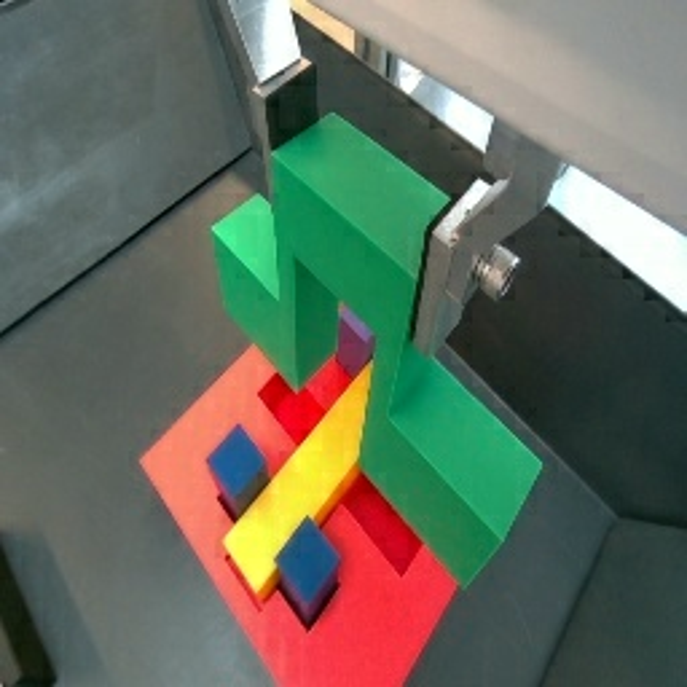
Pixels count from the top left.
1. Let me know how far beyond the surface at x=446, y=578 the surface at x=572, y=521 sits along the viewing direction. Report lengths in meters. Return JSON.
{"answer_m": 0.074}
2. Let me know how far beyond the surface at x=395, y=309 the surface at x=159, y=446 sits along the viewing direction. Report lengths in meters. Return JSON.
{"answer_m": 0.214}
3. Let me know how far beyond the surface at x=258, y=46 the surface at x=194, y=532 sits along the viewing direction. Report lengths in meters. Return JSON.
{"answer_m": 0.182}
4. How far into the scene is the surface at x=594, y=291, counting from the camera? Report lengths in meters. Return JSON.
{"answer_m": 0.327}
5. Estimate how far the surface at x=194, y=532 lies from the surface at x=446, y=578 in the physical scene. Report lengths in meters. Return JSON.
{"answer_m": 0.192}
